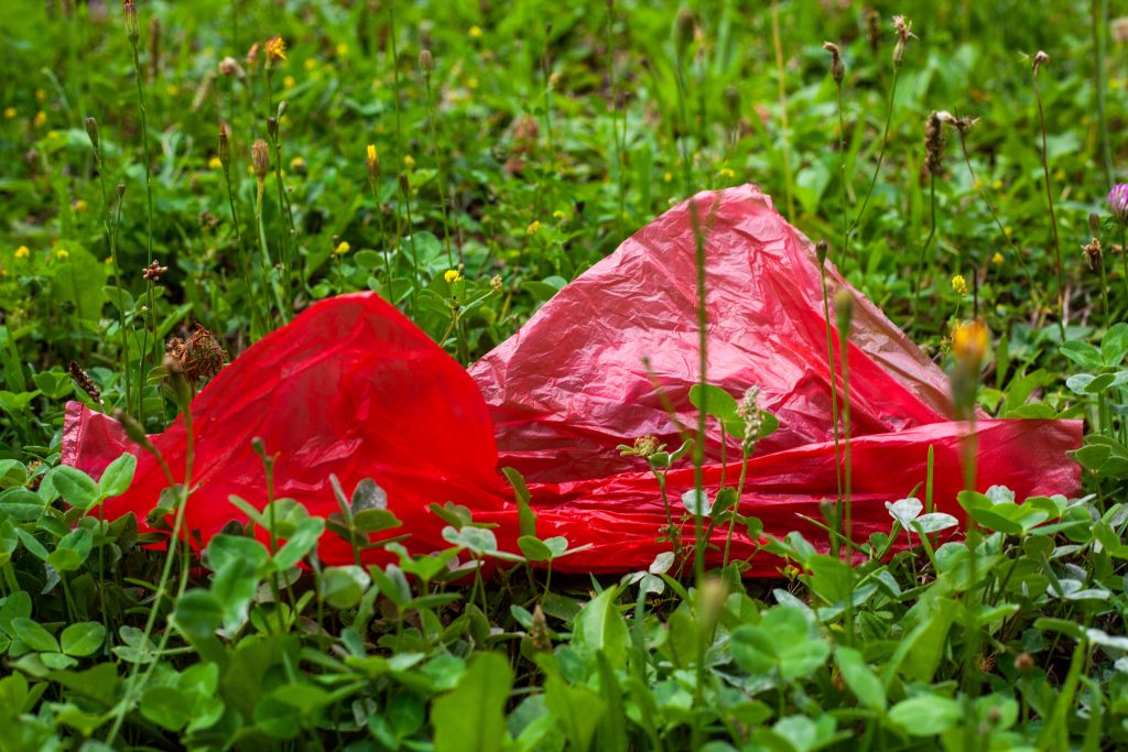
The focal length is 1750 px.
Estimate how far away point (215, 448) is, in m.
0.691
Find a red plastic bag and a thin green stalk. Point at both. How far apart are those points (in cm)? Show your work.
Red plastic bag: at (584, 407), depth ≈ 75.5 cm
Thin green stalk: at (149, 231), depth ≈ 74.9 cm
Offset across the image ≈ 20.1 cm
Depth offset = 75.5 − 74.9 = 0.6 cm
Straight-line distance = √(offset across the image² + depth offset²) = √(20.1² + 0.6²) = 20.1 cm
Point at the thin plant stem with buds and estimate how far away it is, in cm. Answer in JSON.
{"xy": [1049, 192], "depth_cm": 78.4}
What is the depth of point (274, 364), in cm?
69.2
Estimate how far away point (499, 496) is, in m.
0.722
